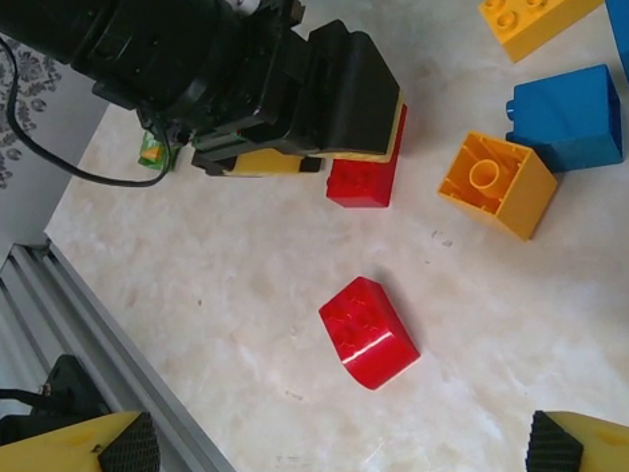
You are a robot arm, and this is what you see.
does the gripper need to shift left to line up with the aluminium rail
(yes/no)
yes
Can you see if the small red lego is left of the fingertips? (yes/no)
no
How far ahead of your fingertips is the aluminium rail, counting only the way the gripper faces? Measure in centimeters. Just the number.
27.3
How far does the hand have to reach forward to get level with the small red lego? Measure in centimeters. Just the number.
14.4
